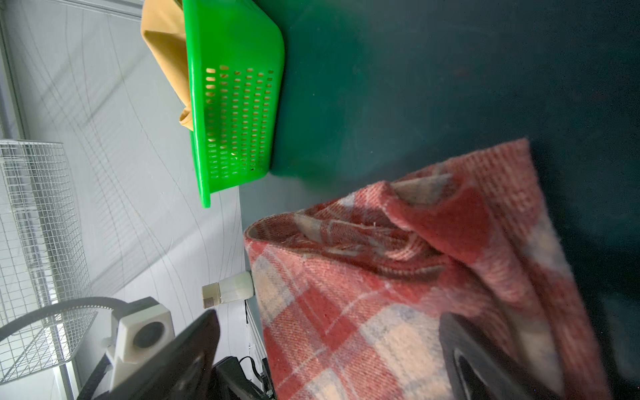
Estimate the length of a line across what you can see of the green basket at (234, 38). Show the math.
True size: about 9.7 cm
Opposite edges: (191, 104), (278, 98)
Apparent size = sqrt((278 - 191)^2 + (104 - 98)^2) = 87 px
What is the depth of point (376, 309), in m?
0.114
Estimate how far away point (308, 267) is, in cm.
14.3
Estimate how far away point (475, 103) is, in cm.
9.8
